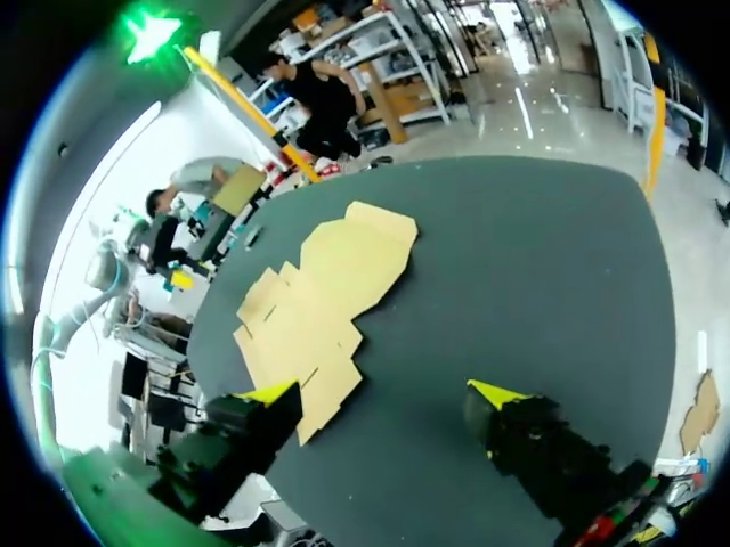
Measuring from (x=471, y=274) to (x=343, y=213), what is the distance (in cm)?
32.2

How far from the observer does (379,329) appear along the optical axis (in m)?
0.316

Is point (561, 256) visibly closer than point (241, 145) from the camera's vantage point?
Yes

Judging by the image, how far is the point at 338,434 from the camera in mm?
268

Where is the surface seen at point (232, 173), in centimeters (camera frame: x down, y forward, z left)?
(-82.1, 126.0, 102.9)

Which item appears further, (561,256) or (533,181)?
(533,181)

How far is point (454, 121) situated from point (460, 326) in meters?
2.549

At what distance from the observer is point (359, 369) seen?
300 mm

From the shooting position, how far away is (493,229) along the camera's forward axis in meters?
0.302

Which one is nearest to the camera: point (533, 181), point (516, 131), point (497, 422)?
point (497, 422)

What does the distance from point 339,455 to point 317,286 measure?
28.0 cm

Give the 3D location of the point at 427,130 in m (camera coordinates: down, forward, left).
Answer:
(-1.691, 2.039, -0.476)

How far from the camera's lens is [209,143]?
217.1 centimetres

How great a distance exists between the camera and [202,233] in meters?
1.458

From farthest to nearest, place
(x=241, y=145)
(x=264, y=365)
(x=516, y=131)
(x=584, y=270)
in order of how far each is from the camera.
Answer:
(x=241, y=145), (x=516, y=131), (x=264, y=365), (x=584, y=270)

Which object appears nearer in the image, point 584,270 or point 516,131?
point 584,270

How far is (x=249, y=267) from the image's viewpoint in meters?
0.621

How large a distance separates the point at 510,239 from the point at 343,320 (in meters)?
0.263

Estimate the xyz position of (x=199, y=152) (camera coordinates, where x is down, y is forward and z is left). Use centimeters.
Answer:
(-191.1, 209.5, 247.4)

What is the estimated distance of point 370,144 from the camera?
225.9cm

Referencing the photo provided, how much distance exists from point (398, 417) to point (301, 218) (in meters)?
0.538

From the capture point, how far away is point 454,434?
20.9 cm

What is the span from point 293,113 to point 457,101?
208.0cm
